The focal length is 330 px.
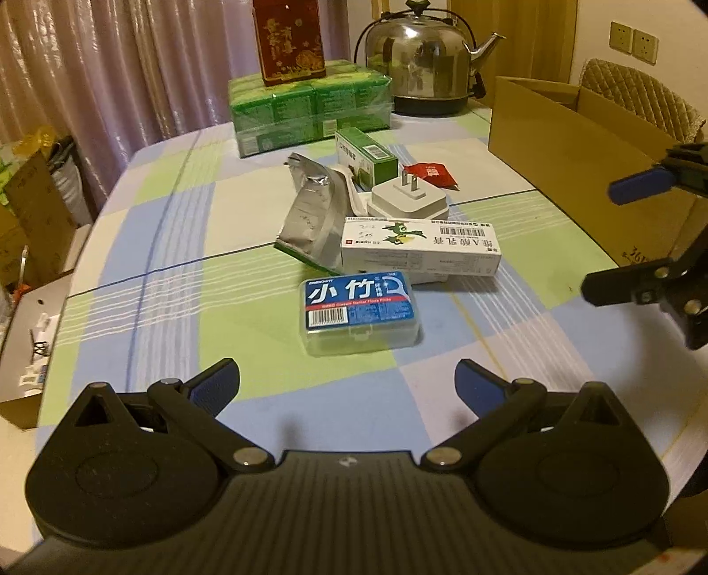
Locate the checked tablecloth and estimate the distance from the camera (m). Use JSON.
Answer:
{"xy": [186, 248], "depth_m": 0.340}

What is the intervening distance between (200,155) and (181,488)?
58.0 centimetres

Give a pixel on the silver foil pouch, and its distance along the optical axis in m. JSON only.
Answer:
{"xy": [312, 221], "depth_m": 0.273}

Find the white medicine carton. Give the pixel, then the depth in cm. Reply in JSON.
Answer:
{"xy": [421, 250], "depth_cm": 24.1}

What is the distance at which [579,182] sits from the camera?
0.302 metres

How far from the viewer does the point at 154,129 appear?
1.041 metres

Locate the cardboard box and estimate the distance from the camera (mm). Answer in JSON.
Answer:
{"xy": [571, 133], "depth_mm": 286}

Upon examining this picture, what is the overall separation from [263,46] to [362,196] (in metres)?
0.325

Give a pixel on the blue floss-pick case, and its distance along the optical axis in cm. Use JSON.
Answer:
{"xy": [359, 316], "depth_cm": 22.5}

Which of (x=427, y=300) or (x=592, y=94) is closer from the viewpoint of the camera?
(x=427, y=300)

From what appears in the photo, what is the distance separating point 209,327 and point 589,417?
0.892ft

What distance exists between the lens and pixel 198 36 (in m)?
0.897

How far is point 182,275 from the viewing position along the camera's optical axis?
0.310m

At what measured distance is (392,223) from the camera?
261 millimetres

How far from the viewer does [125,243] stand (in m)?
0.356

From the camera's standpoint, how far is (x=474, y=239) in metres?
0.246

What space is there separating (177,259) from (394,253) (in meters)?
0.239

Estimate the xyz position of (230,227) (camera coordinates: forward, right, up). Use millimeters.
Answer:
(359, -140, 67)

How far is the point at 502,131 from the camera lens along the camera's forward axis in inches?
16.29

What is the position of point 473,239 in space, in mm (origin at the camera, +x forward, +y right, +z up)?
(246, 95, 36)

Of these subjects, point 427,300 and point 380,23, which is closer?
point 427,300

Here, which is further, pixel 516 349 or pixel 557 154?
pixel 557 154
